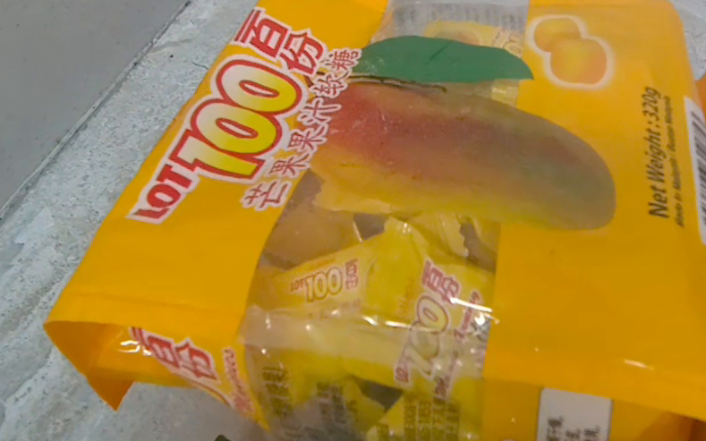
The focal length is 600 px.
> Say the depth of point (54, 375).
8.8 inches
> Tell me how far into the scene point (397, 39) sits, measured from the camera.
7.2 inches
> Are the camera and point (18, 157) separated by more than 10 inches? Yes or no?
yes
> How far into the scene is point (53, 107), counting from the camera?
13.2 inches
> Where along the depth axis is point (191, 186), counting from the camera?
6.2 inches
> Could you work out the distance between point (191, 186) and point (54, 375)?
4.2 inches
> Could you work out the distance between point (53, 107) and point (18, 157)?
1.2 inches
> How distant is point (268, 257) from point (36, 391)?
5.1 inches
